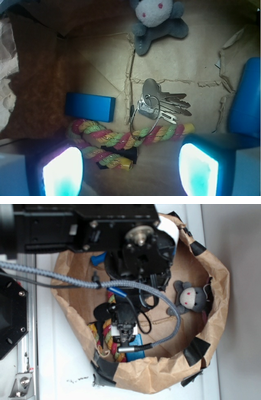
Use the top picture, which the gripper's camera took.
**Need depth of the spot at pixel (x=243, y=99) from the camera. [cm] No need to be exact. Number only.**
12

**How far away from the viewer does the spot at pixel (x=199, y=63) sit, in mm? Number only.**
146

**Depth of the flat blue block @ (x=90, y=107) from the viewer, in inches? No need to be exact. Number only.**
6

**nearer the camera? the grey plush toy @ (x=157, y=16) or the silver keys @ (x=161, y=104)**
grey plush toy

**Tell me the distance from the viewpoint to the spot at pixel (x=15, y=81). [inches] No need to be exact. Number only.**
5

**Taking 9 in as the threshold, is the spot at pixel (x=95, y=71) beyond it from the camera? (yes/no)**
No

